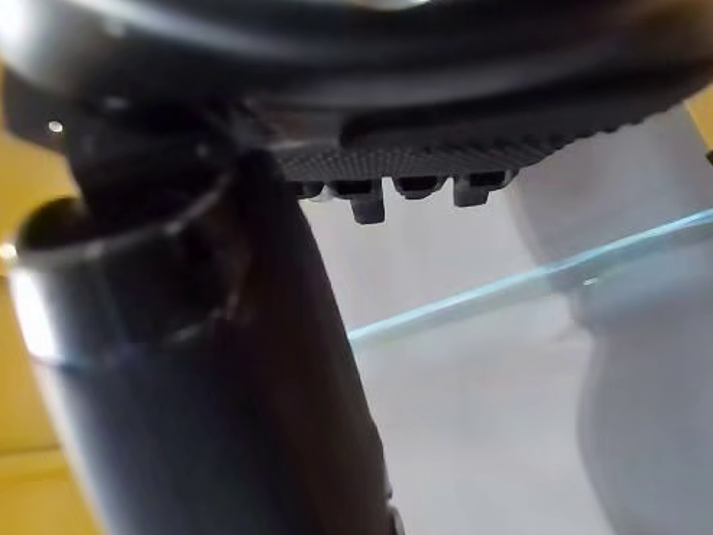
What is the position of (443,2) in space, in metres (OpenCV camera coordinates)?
(0.011, -0.033, 0.055)

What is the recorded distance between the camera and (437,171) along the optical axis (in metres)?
0.086

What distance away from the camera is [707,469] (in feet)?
0.577

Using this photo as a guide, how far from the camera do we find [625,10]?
5.5 centimetres

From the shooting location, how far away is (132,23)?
2.12 inches

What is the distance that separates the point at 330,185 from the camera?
0.093m

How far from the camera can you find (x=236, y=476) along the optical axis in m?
0.049

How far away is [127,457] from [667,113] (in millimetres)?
232

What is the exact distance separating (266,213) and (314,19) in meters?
0.025

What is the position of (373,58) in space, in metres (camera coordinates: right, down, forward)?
(0.002, -0.026, 0.057)

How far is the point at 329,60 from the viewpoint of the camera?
56 mm

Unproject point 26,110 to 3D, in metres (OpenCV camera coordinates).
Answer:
(-0.046, -0.022, 0.062)

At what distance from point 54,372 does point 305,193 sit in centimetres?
5.8

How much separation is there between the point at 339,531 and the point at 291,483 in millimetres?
15

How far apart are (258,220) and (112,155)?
0.022 metres

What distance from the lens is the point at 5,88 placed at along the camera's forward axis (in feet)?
0.203

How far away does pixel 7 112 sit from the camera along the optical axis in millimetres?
65
